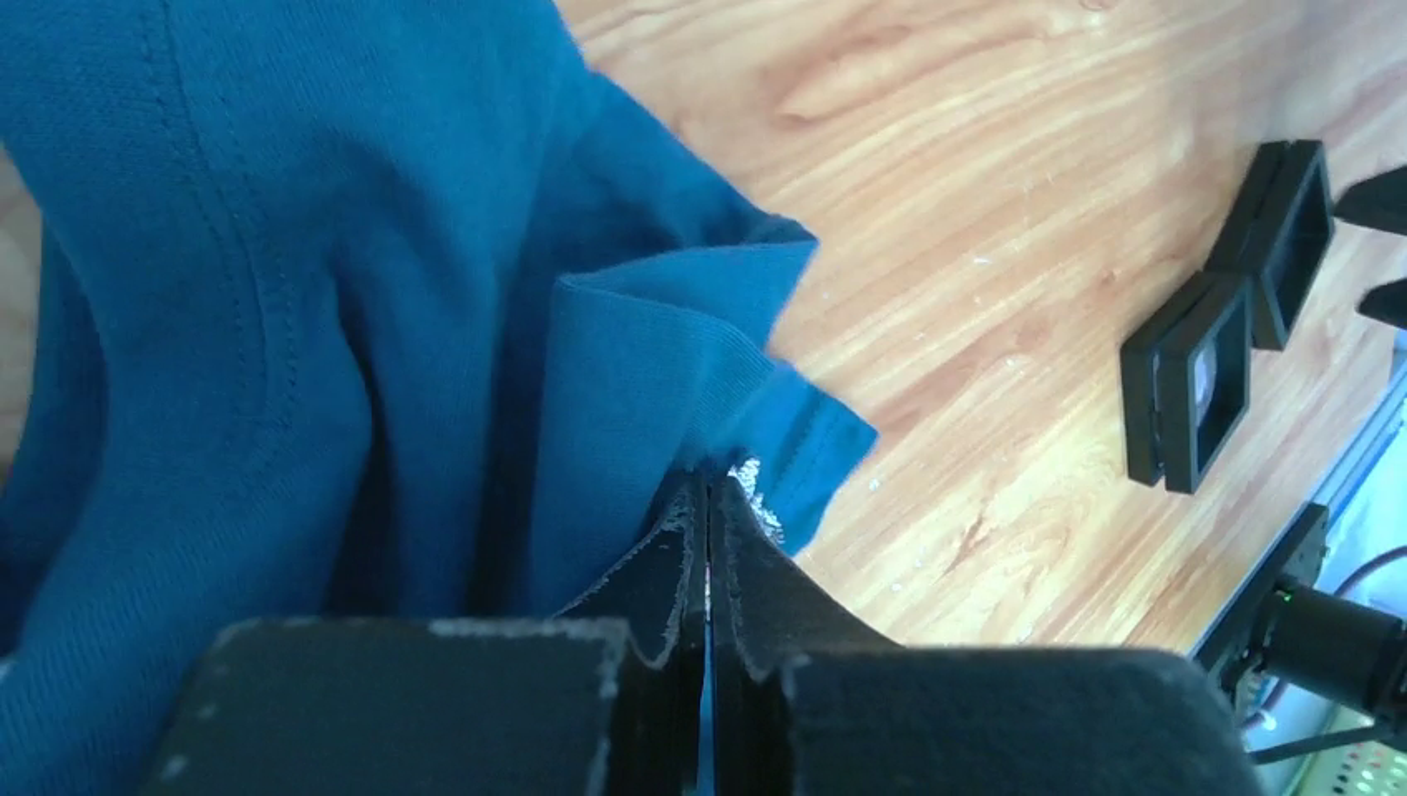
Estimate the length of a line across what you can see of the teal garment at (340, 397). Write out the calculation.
Real size ≈ 14.6 cm
Edge pixels: (34, 397), (827, 397)
Size in the image = 827 - 34 = 793 px
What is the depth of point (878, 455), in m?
0.207
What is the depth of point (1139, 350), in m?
0.277
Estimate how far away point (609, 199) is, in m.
0.137
